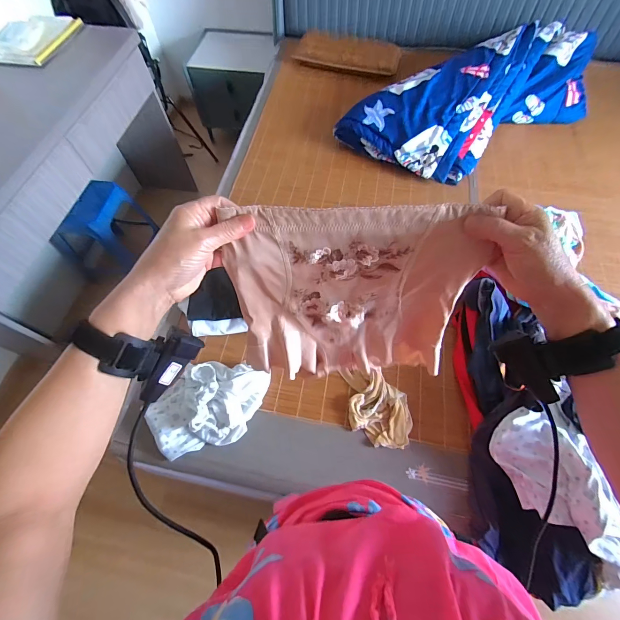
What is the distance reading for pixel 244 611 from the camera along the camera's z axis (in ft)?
0.68

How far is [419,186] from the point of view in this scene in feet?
3.89

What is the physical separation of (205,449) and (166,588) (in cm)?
66.4

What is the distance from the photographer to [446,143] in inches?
45.57

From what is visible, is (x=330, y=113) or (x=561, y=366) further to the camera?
(x=330, y=113)

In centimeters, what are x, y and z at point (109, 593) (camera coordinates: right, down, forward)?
(-63.5, 90.2, 101.3)

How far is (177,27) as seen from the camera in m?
2.14

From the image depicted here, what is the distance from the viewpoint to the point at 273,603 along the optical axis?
0.670 feet

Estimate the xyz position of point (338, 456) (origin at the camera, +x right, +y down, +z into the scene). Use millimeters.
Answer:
(70, 362, 789)

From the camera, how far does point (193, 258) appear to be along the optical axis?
0.958 ft

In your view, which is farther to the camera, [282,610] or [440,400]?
[440,400]

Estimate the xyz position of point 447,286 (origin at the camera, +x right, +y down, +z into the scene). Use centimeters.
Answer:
(16.0, -2.7, 37.1)

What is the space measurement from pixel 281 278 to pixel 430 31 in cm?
197.0

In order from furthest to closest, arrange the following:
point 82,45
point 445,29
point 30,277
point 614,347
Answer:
point 445,29 > point 82,45 > point 30,277 > point 614,347

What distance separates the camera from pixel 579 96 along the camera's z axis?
1341 millimetres

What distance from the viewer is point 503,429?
2.317 ft

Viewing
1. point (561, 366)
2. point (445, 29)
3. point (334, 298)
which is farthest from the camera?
point (445, 29)

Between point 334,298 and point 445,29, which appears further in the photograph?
point 445,29

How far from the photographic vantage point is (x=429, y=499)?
28.30 inches

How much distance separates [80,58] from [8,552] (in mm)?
1577

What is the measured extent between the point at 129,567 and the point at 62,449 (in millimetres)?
1168

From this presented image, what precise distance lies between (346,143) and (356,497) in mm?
1269

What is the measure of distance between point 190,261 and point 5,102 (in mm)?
1378
